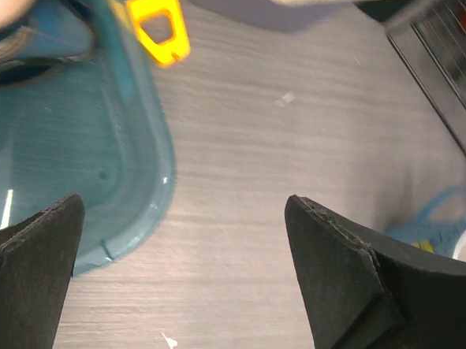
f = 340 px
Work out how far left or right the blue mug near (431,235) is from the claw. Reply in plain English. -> That's 24.5 centimeters right.
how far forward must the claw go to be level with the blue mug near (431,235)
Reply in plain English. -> Roughly 8.1 centimeters ahead of the tips.
